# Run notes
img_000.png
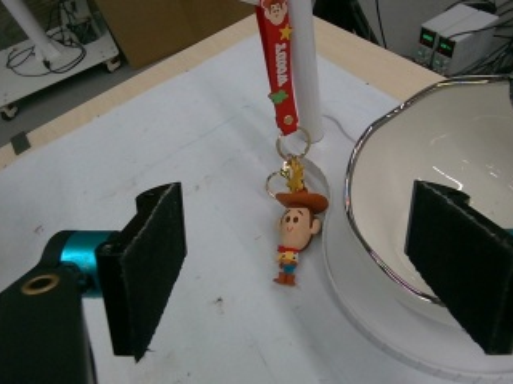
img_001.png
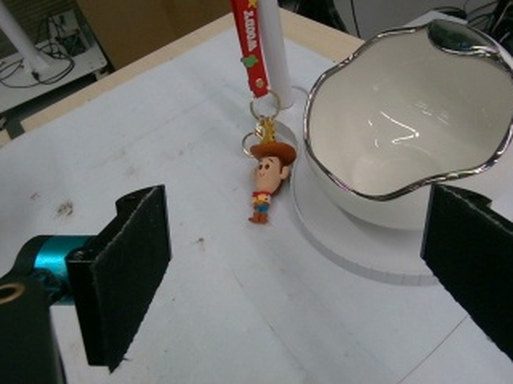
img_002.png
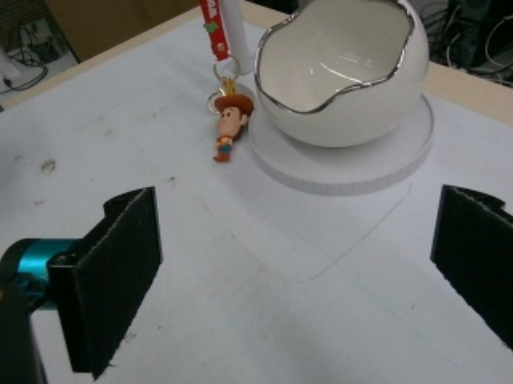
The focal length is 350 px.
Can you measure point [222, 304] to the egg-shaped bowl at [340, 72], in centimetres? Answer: 22.8
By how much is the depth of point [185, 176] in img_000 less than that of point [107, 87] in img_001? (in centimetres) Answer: 17.8
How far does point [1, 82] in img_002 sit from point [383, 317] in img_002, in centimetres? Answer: 232.3
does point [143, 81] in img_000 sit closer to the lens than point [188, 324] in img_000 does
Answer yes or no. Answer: no
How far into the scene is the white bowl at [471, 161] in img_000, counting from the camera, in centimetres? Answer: 21.5
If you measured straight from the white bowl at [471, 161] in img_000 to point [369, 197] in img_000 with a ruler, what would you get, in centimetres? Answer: 6.8
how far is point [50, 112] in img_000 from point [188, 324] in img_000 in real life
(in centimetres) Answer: 183.9
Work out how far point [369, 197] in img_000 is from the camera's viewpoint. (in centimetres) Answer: 21.9
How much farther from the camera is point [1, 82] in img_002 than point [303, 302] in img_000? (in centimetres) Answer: 164.2
